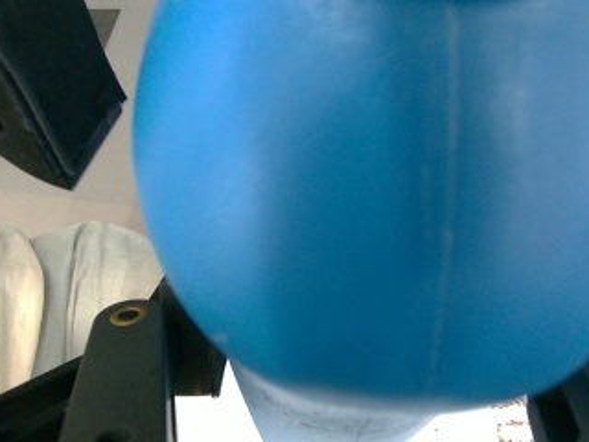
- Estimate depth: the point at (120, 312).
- About 7.8cm.
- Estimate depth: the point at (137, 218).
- About 106.3cm.
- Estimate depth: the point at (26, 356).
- About 38.2cm.
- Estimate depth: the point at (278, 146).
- About 4.8cm.
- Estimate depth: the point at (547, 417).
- About 6.5cm.
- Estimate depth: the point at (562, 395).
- About 6.2cm.
